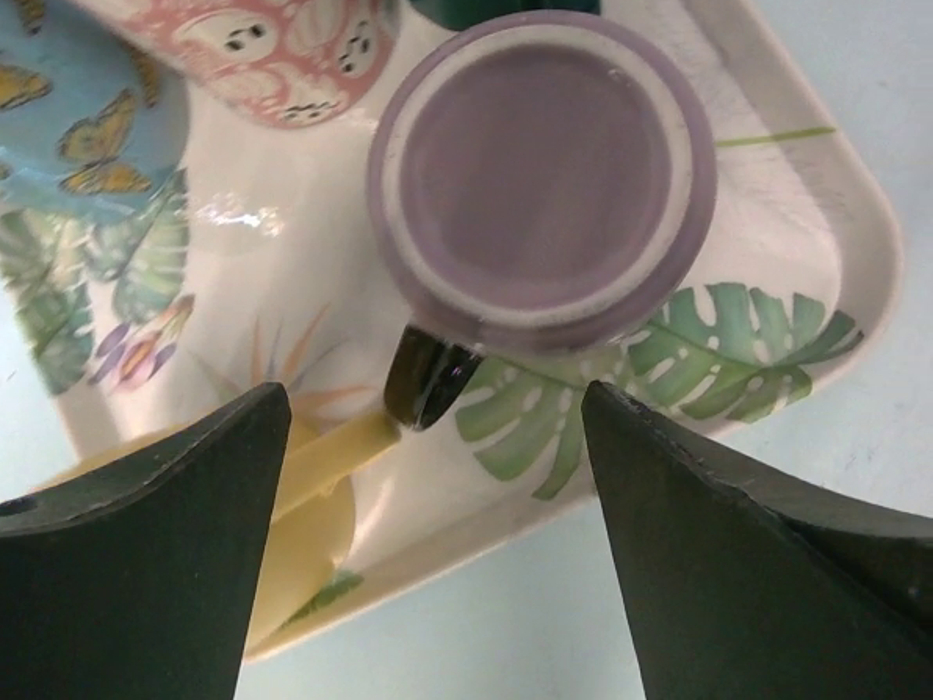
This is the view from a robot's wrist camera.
Suppose someone mistakenly exchanged the positions of the pink mug seen at (287, 30) and the butterfly mug seen at (58, 119). Would the pink mug seen at (287, 30) end up on the right or left of the butterfly mug seen at (58, 119) from this camera's view?
Options: left | right

left

To push the butterfly mug seen at (58, 119) aside, should the gripper travel along the right or left part of the frame?
Options: right | left

left

I want to add a text label beside the pink mug seen at (287, 30) on its side facing the gripper. Should it go to the left or right of the pink mug seen at (287, 30)?
Options: left | right

right

To approach the yellow mug seen at (312, 528) from its side facing toward the gripper, should you come in from the left or right, in the camera's view?
Options: right | left

right

If the items were numbered upward starting from the bottom of the picture, which of the pink mug seen at (287, 30) or the yellow mug seen at (312, 528) gets the larger number?
Options: the yellow mug | the pink mug

the pink mug

If the photo were rotated 90 degrees clockwise, which would be further right: the yellow mug seen at (312, 528) or the pink mug seen at (287, 30)?
Options: the pink mug | the yellow mug

the pink mug

